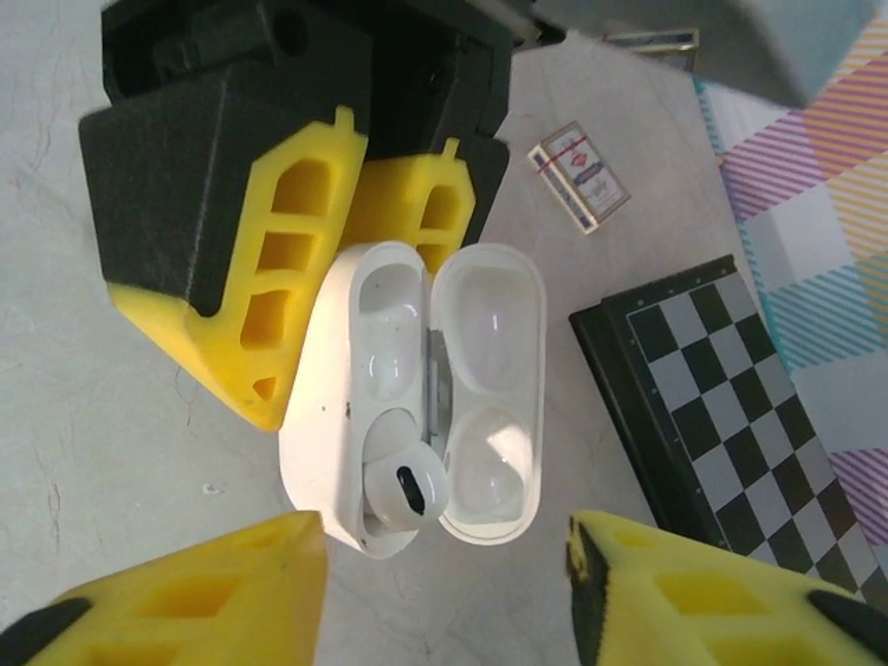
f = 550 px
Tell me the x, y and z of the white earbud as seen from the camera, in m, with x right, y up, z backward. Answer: [-0.006, -0.025, -0.096]
